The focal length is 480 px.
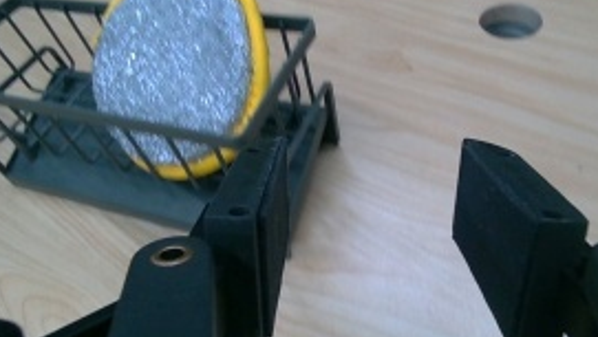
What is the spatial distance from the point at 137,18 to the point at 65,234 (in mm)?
157

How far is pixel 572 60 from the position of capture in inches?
13.33

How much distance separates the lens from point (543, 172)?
0.284 m

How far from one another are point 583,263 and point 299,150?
0.735 ft

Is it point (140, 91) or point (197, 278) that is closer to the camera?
point (197, 278)

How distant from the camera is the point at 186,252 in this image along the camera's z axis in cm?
7.2

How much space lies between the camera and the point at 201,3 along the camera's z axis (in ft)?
0.814

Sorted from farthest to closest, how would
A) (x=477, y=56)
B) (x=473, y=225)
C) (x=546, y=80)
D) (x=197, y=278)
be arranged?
(x=477, y=56)
(x=546, y=80)
(x=473, y=225)
(x=197, y=278)

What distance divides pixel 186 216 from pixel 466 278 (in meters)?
0.169

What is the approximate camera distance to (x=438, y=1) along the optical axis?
0.418 m

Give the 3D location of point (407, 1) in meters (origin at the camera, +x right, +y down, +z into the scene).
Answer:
(0.099, -0.152, 0.426)

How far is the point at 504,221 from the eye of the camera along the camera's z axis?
7.9 centimetres

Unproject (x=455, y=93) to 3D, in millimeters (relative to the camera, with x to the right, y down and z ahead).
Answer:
(114, -55, 340)

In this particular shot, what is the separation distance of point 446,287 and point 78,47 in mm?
413

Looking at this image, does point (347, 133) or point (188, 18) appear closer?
point (188, 18)

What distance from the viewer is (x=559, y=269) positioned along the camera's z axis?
0.072 m

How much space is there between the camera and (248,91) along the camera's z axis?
0.796ft

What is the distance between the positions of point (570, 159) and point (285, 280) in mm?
190

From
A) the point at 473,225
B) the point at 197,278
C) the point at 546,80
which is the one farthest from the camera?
the point at 546,80

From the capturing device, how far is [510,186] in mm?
80

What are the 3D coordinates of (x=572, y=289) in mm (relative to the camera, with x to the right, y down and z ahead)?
(42, 19, 70)

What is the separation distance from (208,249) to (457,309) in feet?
0.675

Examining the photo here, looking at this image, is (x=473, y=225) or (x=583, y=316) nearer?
(x=583, y=316)
